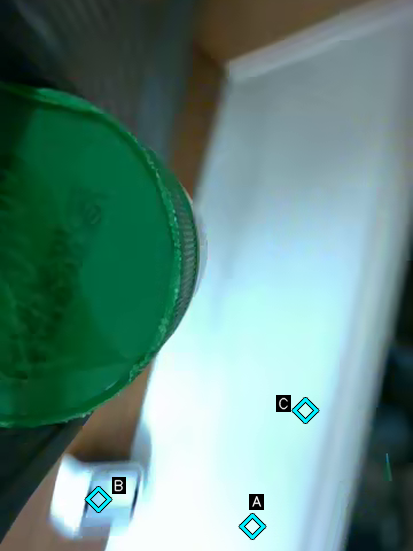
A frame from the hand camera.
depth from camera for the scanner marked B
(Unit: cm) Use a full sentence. The z-distance from the camera to the scanner marked B is 60.6 cm.
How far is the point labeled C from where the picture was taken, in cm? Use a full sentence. The point labeled C lies at roughly 51.4 cm from the camera.
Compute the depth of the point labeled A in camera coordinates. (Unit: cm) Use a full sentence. Relative to the camera, the point labeled A sits at a depth of 52.9 cm.
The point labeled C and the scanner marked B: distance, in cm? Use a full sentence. The 3D distance between the point labeled C and the scanner marked B comes to 36.8 cm.
